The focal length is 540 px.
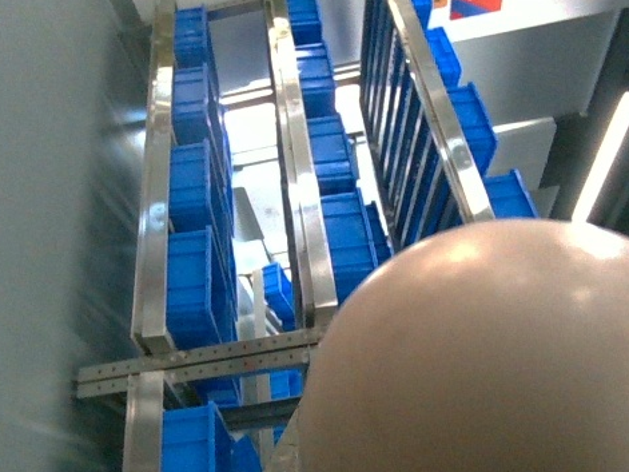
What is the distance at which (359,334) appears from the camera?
72 millimetres

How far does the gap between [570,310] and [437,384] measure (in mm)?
18

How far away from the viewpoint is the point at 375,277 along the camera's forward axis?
3.18 inches

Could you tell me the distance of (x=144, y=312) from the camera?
1720 mm

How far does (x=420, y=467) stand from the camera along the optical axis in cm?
6.1

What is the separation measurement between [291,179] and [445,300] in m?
1.926

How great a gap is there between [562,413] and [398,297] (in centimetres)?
2.4

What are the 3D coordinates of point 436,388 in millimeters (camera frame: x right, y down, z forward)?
(14, 18, 63)

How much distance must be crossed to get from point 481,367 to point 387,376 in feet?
0.037

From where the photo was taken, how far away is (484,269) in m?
0.069

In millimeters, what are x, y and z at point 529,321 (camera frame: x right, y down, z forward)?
(25, 10, 63)

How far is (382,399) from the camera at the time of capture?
0.214 ft

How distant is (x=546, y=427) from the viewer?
0.058m

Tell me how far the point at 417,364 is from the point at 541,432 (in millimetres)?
16

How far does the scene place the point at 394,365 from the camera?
0.216ft

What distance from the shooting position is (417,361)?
0.065 m

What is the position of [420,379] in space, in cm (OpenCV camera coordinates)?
(1.3, 1.7, 6.4)
